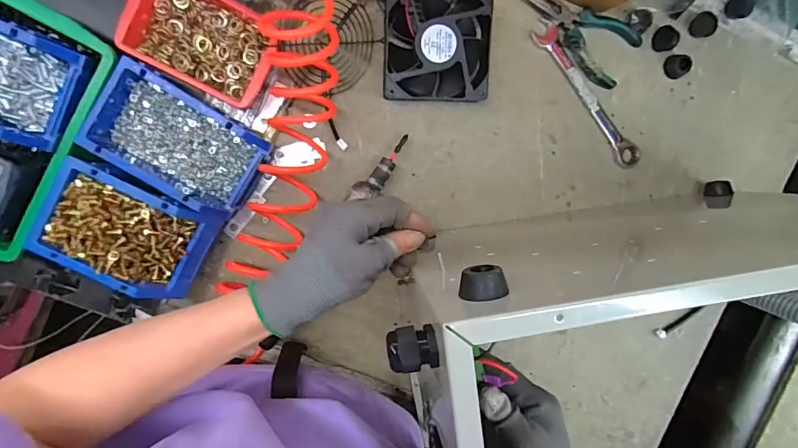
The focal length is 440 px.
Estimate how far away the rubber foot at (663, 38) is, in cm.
55.3
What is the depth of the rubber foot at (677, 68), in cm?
56.2
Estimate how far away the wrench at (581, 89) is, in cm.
55.7
